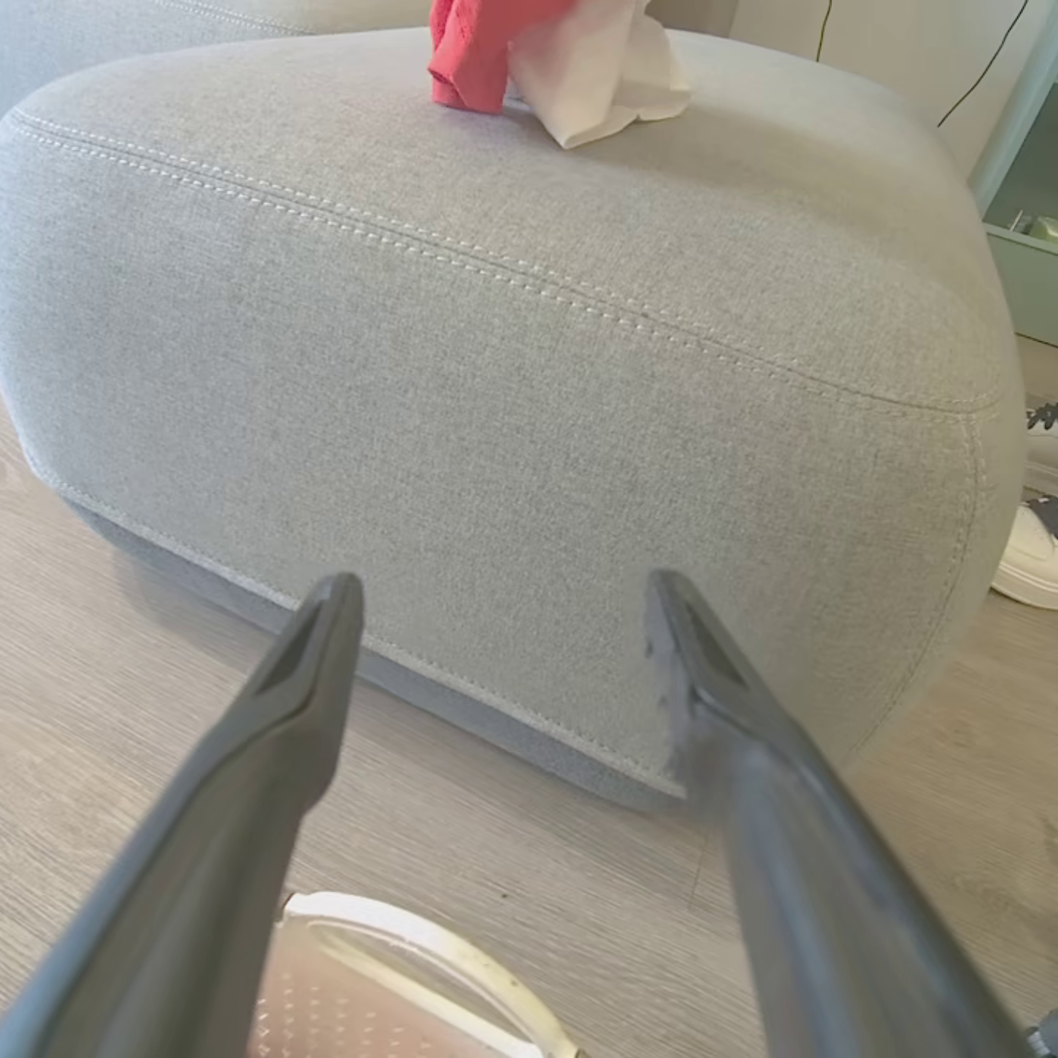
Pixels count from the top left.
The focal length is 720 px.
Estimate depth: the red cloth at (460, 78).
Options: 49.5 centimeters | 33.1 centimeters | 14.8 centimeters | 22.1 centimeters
33.1 centimeters

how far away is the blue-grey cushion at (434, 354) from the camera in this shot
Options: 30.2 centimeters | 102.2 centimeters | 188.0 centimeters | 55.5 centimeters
30.2 centimeters

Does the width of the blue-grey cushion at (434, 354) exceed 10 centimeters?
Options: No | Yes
Yes

